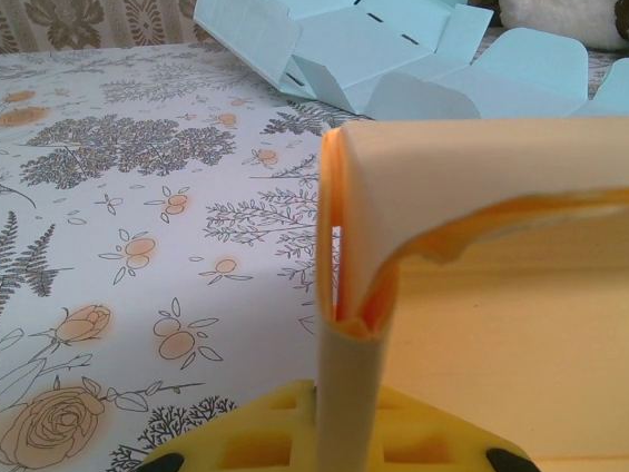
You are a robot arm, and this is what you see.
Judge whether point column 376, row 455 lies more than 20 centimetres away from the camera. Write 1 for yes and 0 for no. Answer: 0
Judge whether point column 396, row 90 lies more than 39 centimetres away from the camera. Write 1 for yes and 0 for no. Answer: 0
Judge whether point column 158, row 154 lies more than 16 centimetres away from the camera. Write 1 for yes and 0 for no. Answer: 1
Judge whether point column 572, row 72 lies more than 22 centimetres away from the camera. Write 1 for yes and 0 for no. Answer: 1
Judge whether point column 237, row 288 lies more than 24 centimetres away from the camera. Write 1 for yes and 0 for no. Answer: 0
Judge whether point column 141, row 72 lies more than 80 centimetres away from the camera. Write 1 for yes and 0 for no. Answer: 0
